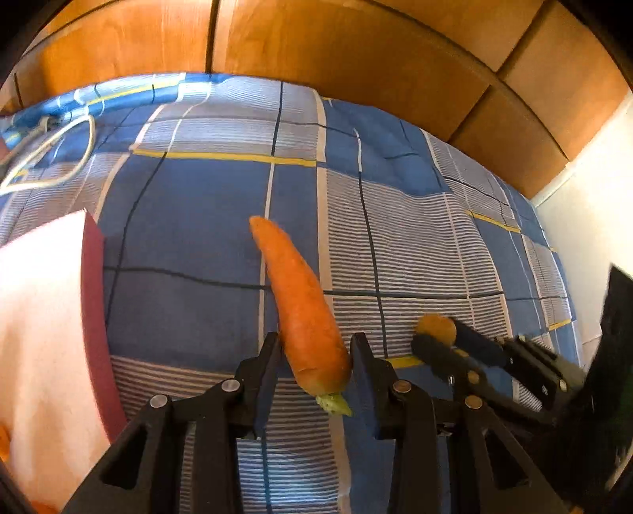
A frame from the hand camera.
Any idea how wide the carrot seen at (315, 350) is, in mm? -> Approx. 26 mm
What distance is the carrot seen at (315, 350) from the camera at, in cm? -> Approx. 10.5 cm
